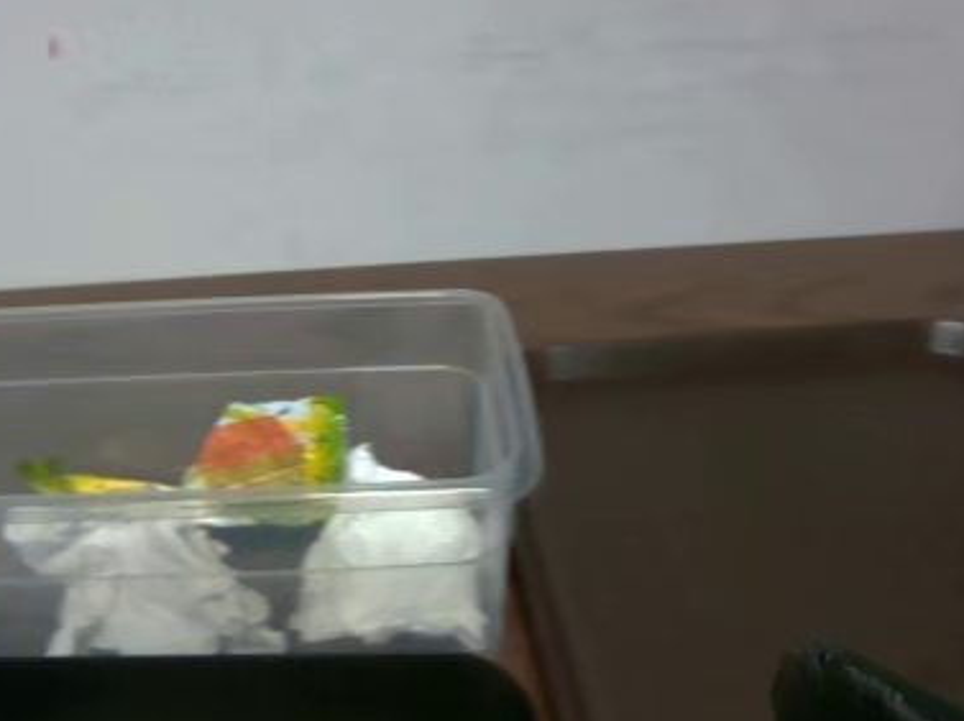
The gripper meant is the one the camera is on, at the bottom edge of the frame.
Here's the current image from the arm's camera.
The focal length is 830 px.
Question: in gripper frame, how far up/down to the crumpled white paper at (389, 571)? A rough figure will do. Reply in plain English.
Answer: In the gripper frame, the vertical correction needed to align with the crumpled white paper at (389, 571) is 4 inches down.

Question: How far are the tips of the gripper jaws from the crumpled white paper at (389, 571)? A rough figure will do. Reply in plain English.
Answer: The straight-line distance between the gripper tips and the crumpled white paper at (389, 571) is 7 inches.

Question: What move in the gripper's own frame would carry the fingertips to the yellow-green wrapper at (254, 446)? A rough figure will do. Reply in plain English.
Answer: The fingertips will meet the yellow-green wrapper at (254, 446) after a gripper-frame move of 2 inches left, 3 inches down and 8 inches forward.

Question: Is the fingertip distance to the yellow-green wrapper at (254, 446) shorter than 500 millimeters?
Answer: yes

